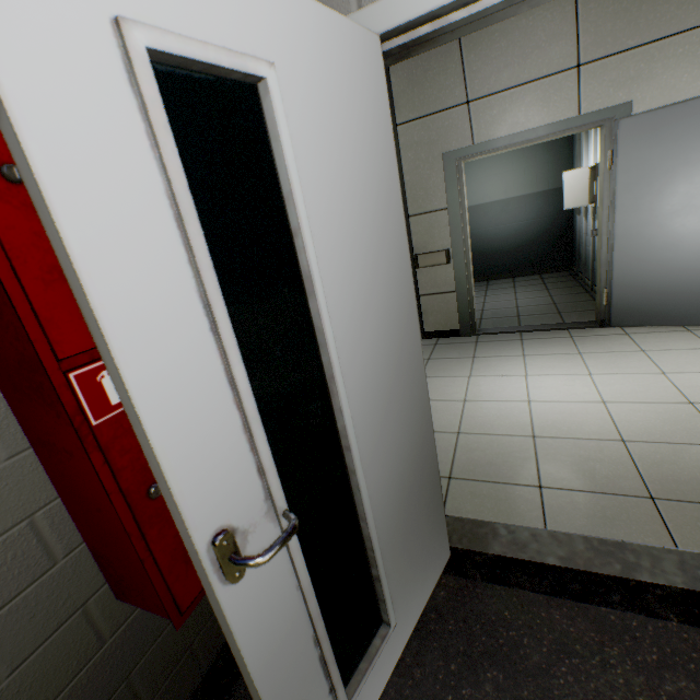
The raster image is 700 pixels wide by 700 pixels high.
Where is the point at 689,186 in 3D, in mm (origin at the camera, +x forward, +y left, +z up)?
(3170, -3076, 1481)

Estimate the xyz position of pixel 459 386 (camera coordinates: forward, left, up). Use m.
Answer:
(3.31, -1.04, -0.35)

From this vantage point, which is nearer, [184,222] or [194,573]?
[184,222]

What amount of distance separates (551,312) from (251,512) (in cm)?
515

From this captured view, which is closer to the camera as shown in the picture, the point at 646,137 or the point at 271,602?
the point at 271,602

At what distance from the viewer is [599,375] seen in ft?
9.87

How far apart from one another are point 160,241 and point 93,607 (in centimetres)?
116

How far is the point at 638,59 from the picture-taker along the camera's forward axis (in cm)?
314

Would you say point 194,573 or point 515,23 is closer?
point 194,573

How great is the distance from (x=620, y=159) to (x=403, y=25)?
345 cm

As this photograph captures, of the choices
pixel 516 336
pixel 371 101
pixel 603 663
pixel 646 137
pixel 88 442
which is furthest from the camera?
pixel 516 336

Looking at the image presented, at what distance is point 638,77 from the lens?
3180 mm

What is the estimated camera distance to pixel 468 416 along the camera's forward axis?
9.22ft

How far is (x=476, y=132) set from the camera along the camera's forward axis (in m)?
3.78

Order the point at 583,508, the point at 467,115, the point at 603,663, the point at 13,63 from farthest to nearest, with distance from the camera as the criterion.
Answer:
the point at 467,115, the point at 583,508, the point at 603,663, the point at 13,63

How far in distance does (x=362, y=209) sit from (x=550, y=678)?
5.49 feet

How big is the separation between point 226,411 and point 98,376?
38 centimetres

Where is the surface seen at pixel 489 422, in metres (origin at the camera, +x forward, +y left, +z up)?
(2.67, -1.06, -0.56)

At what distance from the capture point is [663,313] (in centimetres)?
359

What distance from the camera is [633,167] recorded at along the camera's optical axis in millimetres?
3316

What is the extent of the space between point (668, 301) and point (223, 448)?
14.9 ft

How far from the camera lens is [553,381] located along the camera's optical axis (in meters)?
3.07

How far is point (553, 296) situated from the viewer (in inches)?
218
